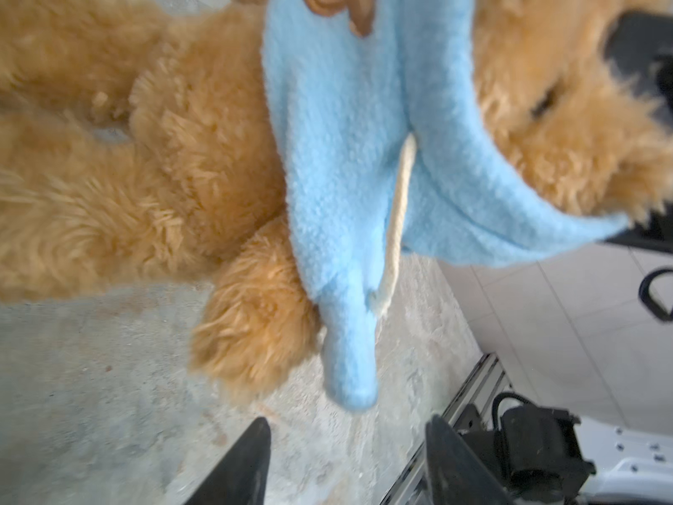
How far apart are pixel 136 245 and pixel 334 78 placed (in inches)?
3.16

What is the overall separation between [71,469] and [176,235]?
181 millimetres

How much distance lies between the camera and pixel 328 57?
70 mm

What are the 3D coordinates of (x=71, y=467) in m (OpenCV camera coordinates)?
(-0.160, 0.122, 0.169)

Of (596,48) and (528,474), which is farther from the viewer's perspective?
(528,474)

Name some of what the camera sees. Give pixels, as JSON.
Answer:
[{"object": "cord", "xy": [398, 209]}, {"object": "loose sleeve", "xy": [349, 363]}, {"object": "paw", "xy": [254, 345]}]

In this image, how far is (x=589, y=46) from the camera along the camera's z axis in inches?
2.76

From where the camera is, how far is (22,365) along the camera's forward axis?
17.7cm

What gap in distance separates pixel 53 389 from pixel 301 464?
0.639 feet

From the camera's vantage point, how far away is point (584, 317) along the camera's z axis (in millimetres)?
545

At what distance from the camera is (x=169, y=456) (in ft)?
0.656

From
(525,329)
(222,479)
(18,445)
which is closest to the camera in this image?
(222,479)

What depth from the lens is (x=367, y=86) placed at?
2.68 inches

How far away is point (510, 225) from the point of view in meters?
0.068

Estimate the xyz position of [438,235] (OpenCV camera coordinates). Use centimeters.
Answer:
(3.0, -0.4, 8.2)

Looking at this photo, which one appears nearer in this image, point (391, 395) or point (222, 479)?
point (222, 479)

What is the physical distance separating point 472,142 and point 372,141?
0.023 m

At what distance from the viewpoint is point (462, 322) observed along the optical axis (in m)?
0.610
